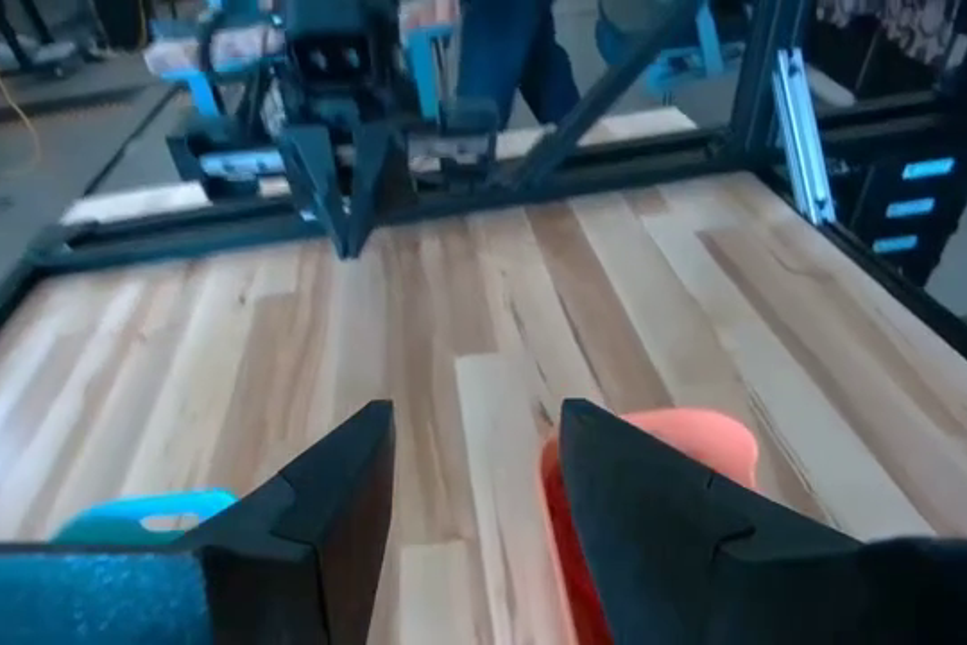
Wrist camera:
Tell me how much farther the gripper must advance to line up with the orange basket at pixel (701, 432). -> 0.151 m in the pointing direction.
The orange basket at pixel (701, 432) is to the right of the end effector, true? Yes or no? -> yes
